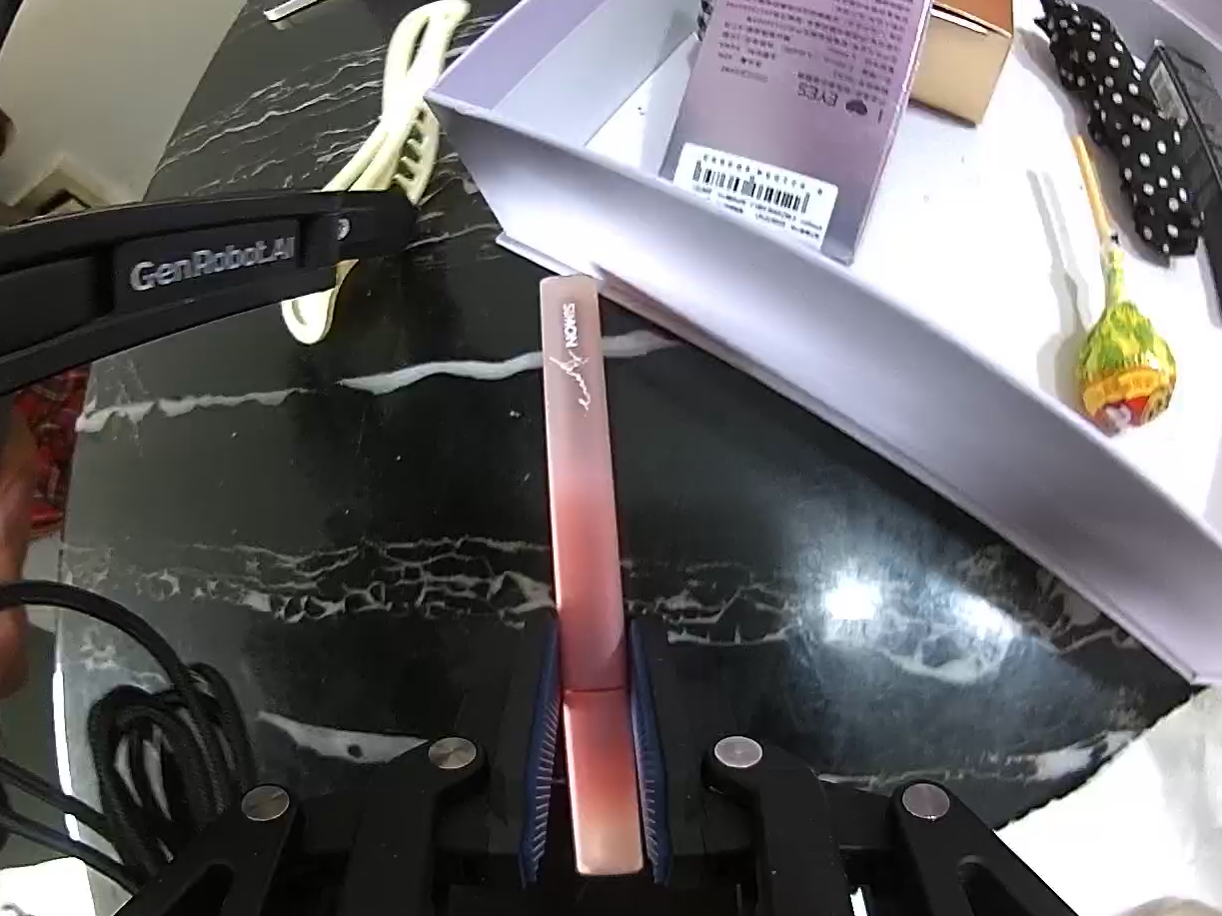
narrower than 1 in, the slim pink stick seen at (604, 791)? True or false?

True.

